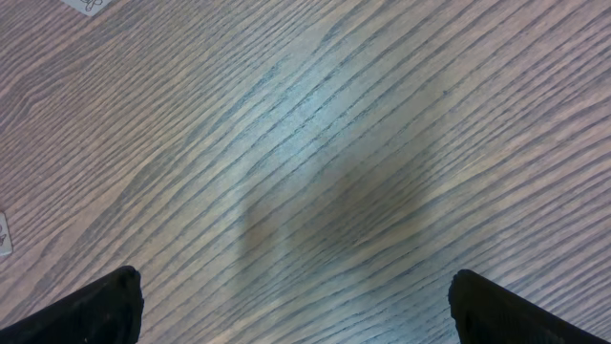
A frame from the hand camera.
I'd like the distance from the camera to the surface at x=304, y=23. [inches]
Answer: Roughly 7 in from the viewpoint.
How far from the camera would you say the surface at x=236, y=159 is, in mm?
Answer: I'd say 198 mm.
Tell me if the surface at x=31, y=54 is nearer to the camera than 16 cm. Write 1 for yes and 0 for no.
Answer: 0
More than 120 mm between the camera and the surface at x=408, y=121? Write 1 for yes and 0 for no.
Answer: 1
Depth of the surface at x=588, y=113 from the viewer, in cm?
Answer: 17 cm, roughly.
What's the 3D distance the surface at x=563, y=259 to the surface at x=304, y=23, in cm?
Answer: 21 cm
